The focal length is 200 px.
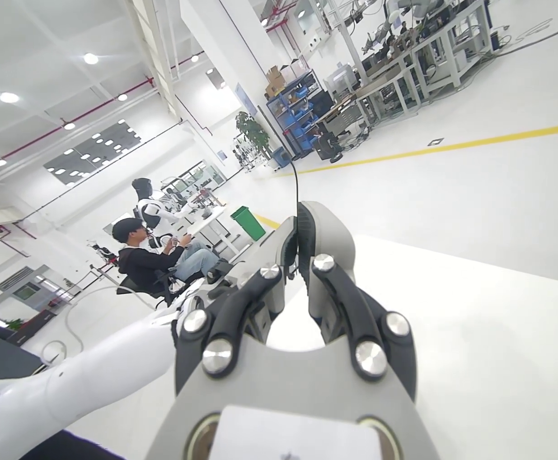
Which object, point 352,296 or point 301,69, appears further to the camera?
point 301,69

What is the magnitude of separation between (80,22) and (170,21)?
1624mm

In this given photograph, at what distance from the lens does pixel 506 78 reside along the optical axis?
1.899m

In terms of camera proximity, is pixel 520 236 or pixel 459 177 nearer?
pixel 520 236

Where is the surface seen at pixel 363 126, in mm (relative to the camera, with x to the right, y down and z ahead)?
(1664, -2034, 3645)

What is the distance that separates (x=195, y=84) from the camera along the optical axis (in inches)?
228.11

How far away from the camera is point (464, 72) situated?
7.844 ft

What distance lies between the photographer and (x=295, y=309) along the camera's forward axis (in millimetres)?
540

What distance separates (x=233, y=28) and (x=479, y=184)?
5.449 meters

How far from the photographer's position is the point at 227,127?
6191 millimetres

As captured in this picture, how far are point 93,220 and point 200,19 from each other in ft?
17.045

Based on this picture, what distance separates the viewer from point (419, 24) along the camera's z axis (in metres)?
2.437

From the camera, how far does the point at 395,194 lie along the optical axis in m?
1.710

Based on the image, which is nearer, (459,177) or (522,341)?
(522,341)

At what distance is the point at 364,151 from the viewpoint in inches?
114.14

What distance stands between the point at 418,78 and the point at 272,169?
12.160 feet

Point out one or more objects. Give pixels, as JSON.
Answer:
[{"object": "zip tie", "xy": [297, 183]}]

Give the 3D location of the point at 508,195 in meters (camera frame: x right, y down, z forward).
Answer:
(1.355, -0.203, 1.057)
